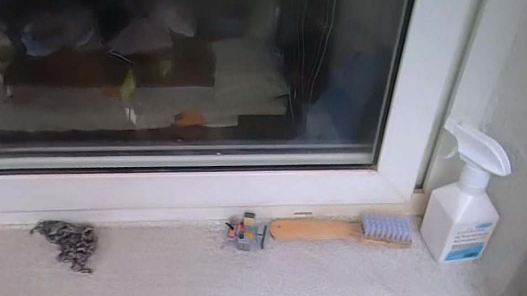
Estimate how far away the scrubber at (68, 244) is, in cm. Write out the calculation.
Edges: (30, 233), (96, 234)
True size ~ 9.3 cm
Apparent size = sqrt((96 - 30)**2 + (234 - 233)**2) = 66 px
Focal length ~ 380 px
Distance from the camera = focal length * true size / apparent size = 380 * 9.3 / 66 = 53.5 cm
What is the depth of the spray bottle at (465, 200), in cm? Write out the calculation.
Edges: (470, 125), (438, 262)
True size ~ 18.7 cm
Apparent size = sqrt((470 - 438)**2 + (262 - 125)**2) = 141 px
Distance from the camera = focal length * true size / apparent size = 380 * 18.7 / 141 = 50.4 cm
